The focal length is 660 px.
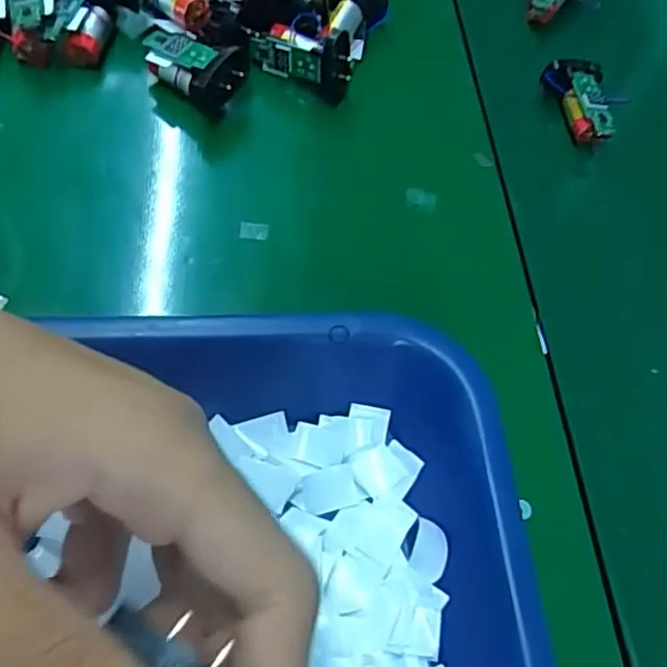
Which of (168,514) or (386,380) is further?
(386,380)

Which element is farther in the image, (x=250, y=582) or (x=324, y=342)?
(x=324, y=342)

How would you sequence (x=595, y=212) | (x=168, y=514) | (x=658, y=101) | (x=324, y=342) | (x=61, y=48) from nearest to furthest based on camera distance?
1. (x=168, y=514)
2. (x=324, y=342)
3. (x=61, y=48)
4. (x=658, y=101)
5. (x=595, y=212)

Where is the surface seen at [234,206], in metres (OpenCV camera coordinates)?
(-0.094, -0.120, 0.617)

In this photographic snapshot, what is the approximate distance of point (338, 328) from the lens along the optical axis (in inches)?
9.11

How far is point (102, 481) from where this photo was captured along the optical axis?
0.394 ft

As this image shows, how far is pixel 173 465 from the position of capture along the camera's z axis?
12.2cm

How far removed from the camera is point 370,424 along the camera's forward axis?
9.74 inches

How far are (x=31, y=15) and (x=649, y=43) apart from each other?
0.898m

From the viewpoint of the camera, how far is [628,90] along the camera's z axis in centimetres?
99.8

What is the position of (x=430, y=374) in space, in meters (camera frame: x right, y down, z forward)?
(0.035, 0.015, 0.237)

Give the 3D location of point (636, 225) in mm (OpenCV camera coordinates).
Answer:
(588, -210, 1283)

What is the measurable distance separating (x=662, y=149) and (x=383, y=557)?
1.088 metres

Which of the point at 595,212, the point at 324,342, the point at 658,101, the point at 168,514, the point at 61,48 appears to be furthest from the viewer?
the point at 595,212

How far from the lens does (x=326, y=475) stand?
23.6 cm

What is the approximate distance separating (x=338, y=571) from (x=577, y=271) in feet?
3.155

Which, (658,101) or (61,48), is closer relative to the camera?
(61,48)

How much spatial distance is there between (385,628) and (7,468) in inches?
5.42

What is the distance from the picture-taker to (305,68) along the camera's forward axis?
323mm

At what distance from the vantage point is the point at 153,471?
12.1 centimetres

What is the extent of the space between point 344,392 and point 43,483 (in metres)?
0.136

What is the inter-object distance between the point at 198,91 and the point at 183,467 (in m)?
0.234

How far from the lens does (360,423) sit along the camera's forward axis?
0.247 metres
